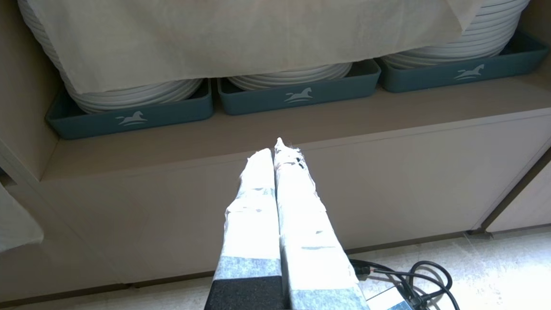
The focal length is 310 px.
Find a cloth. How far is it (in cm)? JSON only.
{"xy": [131, 43], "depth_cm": 38.3}
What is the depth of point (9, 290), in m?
0.68
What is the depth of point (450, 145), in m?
0.47
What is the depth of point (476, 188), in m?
0.57
